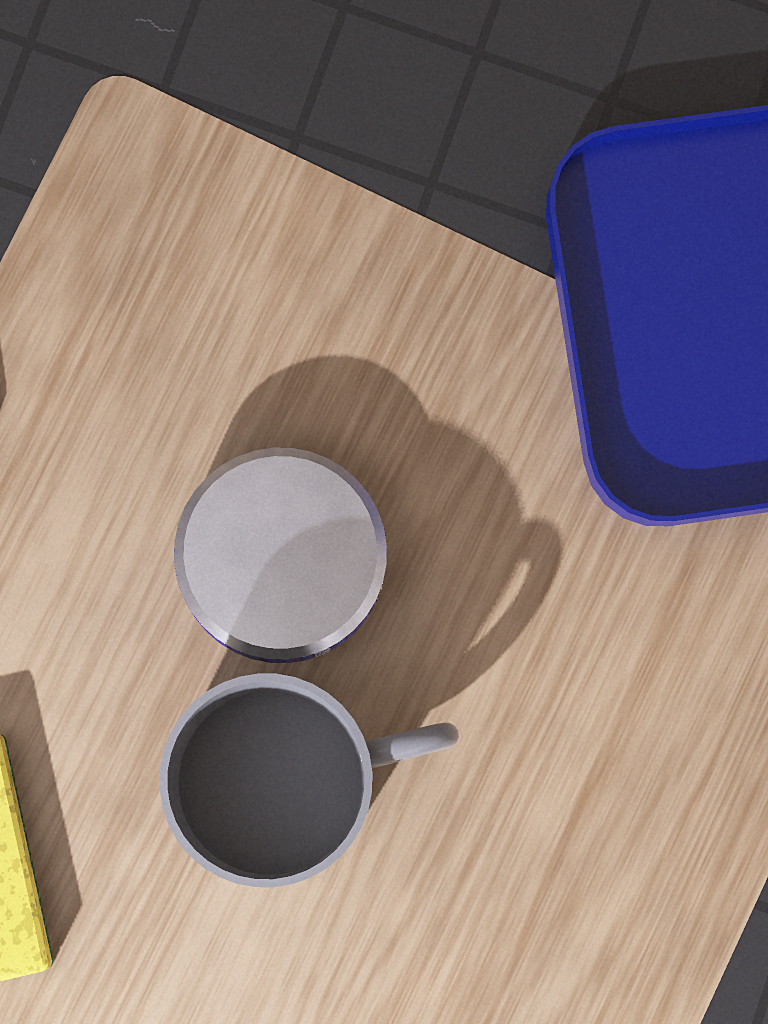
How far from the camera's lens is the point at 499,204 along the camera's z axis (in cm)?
112.1

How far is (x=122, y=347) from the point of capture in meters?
1.110

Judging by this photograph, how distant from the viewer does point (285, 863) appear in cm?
108.3

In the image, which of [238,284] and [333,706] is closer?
[333,706]

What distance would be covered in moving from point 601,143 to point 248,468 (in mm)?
205

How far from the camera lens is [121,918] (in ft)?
3.555

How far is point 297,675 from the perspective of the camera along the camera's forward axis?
1096 millimetres

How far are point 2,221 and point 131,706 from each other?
209 mm

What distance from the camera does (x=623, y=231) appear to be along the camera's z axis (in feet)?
3.664

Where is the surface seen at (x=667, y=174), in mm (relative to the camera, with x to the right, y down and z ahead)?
(118, -141, 1120)

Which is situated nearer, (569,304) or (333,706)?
(333,706)

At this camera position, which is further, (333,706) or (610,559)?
(610,559)

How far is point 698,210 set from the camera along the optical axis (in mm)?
1119

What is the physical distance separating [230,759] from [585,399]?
208 millimetres

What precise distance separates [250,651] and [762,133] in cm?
30.6

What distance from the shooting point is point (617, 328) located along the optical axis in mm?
1112

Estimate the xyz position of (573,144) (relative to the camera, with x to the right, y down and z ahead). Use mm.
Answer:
(79, -154, 1124)
